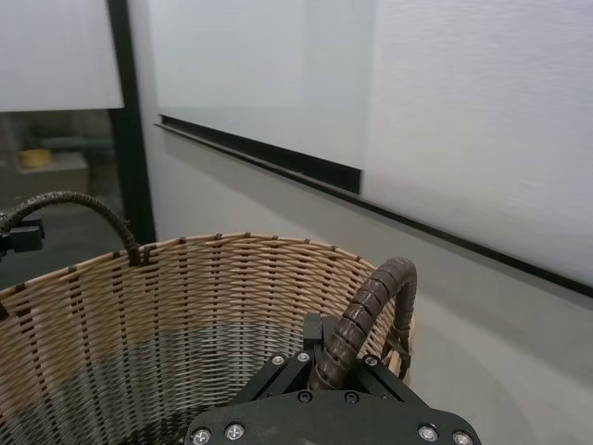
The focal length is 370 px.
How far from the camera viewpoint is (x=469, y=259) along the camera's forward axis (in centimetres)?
49.5

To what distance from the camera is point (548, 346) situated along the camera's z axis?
46.1 centimetres

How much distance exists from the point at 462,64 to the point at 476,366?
0.413 m

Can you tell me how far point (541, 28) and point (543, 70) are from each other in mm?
42

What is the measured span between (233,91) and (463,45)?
404 mm

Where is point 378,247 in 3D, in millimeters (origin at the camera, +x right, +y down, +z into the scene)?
(130, 37, 582)

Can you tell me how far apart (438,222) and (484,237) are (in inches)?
2.31

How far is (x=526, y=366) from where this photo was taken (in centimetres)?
48.4

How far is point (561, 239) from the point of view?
40.5 centimetres

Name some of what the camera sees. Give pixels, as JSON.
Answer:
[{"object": "black housing plates", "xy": [334, 418]}]

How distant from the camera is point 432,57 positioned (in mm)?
442

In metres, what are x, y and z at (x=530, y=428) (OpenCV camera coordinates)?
(0.324, 0.283, 0.502)

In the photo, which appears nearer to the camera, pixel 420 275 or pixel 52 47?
pixel 420 275

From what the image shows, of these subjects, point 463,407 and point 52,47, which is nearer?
point 463,407

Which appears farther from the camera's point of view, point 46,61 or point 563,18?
point 46,61

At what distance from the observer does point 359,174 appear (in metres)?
0.547

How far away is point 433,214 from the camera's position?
0.490 meters

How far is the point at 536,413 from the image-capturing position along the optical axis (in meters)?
0.491
